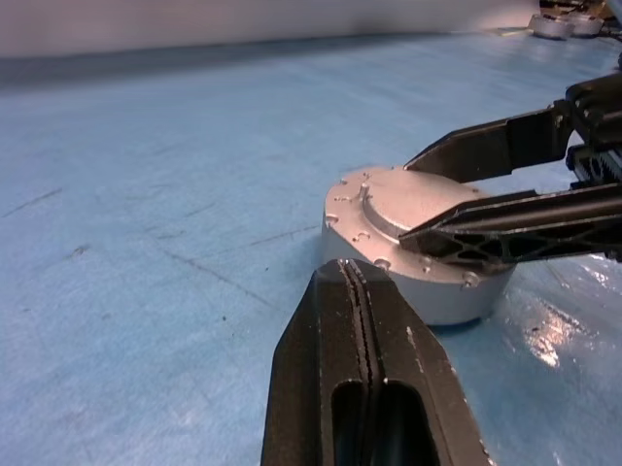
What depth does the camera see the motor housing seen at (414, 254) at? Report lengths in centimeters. roughly 15.9 cm
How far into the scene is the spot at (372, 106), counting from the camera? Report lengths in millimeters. roughly 418 mm
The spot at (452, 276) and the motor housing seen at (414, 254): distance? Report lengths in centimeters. roughly 1.7 cm
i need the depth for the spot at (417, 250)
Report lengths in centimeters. roughly 15.8 cm
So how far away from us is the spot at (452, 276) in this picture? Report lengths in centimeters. roughly 15.1 cm
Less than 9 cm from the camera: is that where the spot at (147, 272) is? nope
